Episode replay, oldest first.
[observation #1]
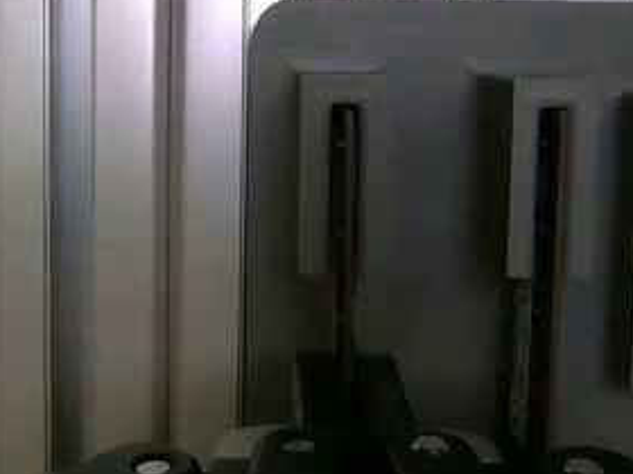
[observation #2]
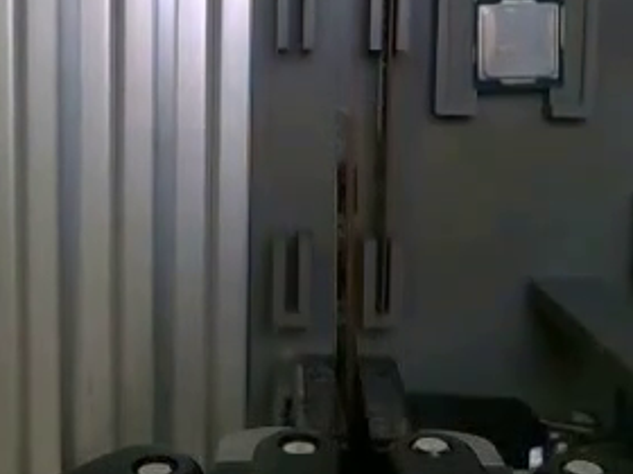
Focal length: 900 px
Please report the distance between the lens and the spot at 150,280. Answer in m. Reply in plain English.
The camera sees the spot at 150,280 at a depth of 0.380 meters.
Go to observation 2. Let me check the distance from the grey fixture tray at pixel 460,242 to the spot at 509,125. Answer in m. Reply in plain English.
The distance from the grey fixture tray at pixel 460,242 to the spot at 509,125 is 0.053 meters.
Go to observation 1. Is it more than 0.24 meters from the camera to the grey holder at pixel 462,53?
no
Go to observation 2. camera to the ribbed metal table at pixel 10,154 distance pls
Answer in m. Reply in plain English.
From the lens, the ribbed metal table at pixel 10,154 is about 0.365 meters away.
